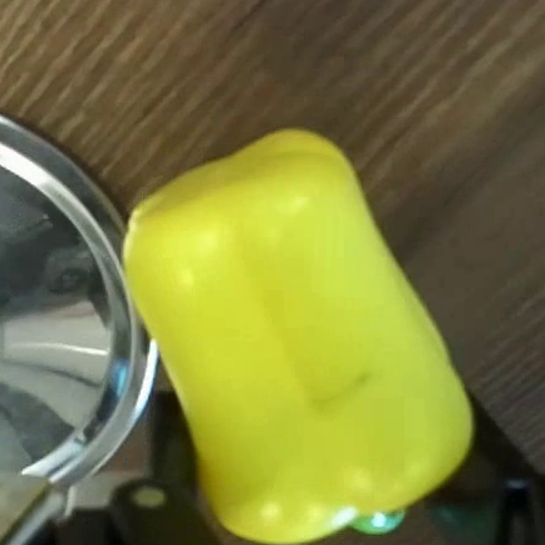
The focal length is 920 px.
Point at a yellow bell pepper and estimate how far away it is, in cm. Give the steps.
Location: (295, 334)
Edges: (210, 163), (377, 534)
Apparent size = sqrt((377 - 210)^2 + (534 - 163)^2) = 407 px
Actual size: about 6.7 cm
Distance = focal length * actual size / apparent size = 920 * 6.7 / 407 = 15.1 cm
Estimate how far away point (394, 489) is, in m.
0.143
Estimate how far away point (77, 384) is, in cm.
19.8
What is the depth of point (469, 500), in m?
0.147
